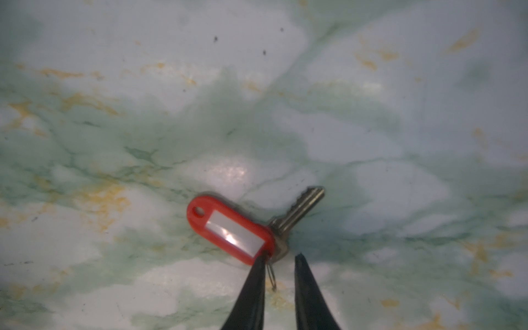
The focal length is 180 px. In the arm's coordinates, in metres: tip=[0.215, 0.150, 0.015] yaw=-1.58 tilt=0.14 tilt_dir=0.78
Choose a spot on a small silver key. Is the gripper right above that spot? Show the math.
Small silver key: pixel (281, 225)
Spot straight below the gripper: (277, 255)
Error right in the image ≈ 0.002 m
Error up in the image ≈ 0.019 m
Image right, in the arm's axes = (cos(yaw), sin(yaw)) = (cos(-1.58), sin(-1.58)) = (-0.009, -1.000)
Image up, in the arm's axes = (-sin(yaw), cos(yaw)) = (1.000, -0.009)
Move = error right * image right + error up * image up = 0.002 * (-0.009, -1.000) + 0.019 * (1.000, -0.009) = (0.019, -0.002) m
New position = tip + move = (0.215, 0.150) + (0.019, -0.002) = (0.234, 0.148) m
Distance to move = sqrt(0.019^2 + (-0.002)^2) = 0.019 m
Lined up (within 0.02 m)? 0.019 < 0.02, so yes
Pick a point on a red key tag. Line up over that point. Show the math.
Red key tag: pixel (244, 238)
Spot straight below the gripper: (277, 255)
Error right in the image ≈ -0.016 m
Error up in the image ≈ 0.013 m
Image right, in the arm's axes = (cos(yaw), sin(yaw)) = (cos(-1.58), sin(-1.58)) = (-0.009, -1.000)
Image up, in the arm's axes = (-sin(yaw), cos(yaw)) = (1.000, -0.009)
Move = error right * image right + error up * image up = -0.016 * (-0.009, -1.000) + 0.013 * (1.000, -0.009) = (0.013, 0.016) m
New position = tip + move = (0.215, 0.150) + (0.013, 0.016) = (0.228, 0.166) m
Distance to move = sqrt(0.013^2 + 0.016^2) = 0.021 m
Lined up before moving (within 0.02 m)? 0.021 >= 0.02, so no
